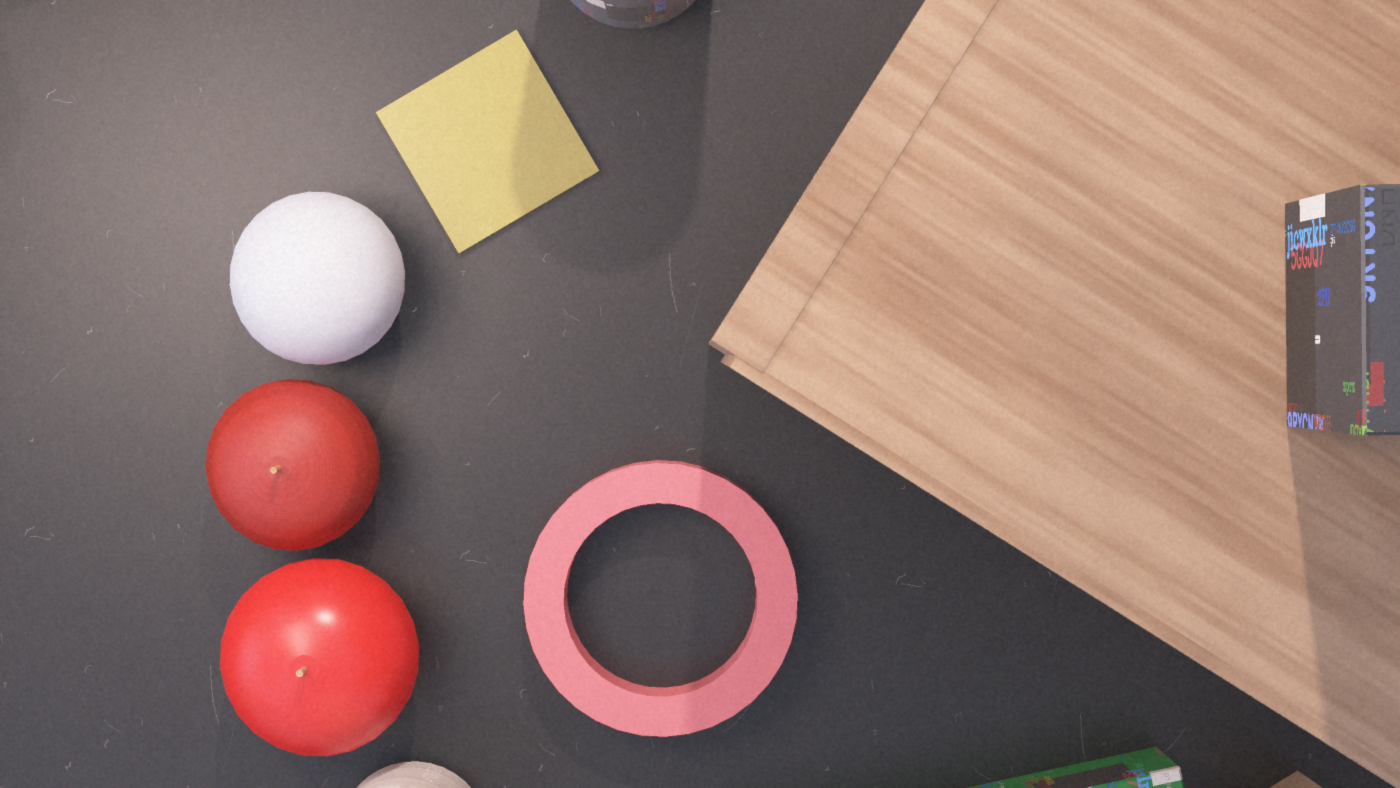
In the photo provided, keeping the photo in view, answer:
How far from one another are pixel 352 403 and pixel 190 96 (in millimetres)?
144

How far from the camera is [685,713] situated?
0.885m

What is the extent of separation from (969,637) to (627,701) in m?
0.140

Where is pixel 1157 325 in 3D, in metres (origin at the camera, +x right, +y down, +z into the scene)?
(0.121, -0.018, 0.596)

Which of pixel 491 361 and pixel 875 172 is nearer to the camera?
pixel 875 172

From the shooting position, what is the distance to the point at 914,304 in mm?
596

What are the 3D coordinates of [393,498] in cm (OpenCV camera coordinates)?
(-12.3, 4.2, 90.7)

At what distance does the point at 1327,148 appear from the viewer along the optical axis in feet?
1.953

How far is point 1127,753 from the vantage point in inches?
35.71

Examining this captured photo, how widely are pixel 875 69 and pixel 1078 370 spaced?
33.3 centimetres

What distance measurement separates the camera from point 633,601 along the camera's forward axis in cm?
90.8

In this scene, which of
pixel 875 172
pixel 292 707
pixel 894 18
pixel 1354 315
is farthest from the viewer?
pixel 894 18

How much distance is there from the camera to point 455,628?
0.908 metres

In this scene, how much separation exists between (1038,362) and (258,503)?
36.2 centimetres

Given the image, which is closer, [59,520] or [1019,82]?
[1019,82]

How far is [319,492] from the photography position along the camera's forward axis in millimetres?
850

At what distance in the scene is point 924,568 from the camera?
90.8cm

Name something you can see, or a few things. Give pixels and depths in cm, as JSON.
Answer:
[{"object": "tile", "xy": [487, 141], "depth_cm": 90.1}]
